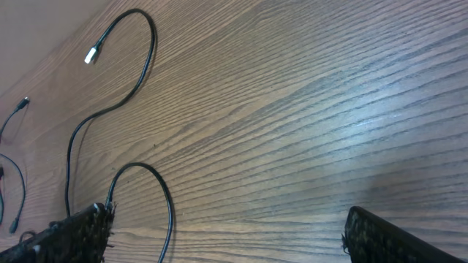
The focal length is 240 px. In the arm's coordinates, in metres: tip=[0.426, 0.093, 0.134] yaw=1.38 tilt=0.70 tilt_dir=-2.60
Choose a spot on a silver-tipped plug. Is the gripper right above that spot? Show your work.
Silver-tipped plug: pixel (93, 52)
Going straight down, the gripper lands at: (309, 177)
Offset right in the picture ≈ -0.361 m
Offset up in the picture ≈ 0.191 m
Picture right, in the arm's axes = (cos(yaw), sin(yaw)) = (cos(1.38), sin(1.38)) = (0.190, 0.982)
Picture up, in the arm's axes = (-sin(yaw), cos(yaw)) = (-0.982, 0.190)
Move = offset right * picture right + offset up * picture up = -0.361 * (0.190, 0.982) + 0.191 * (-0.982, 0.190) = (-0.256, -0.318) m
Goal = tip + move = (0.426, 0.093) + (-0.256, -0.318) = (0.170, -0.225) m
Distance to move = sqrt((-0.256)^2 + (-0.318)^2) = 0.408 m
Lined up (within 0.02 m)? 0.408 >= 0.02, so no
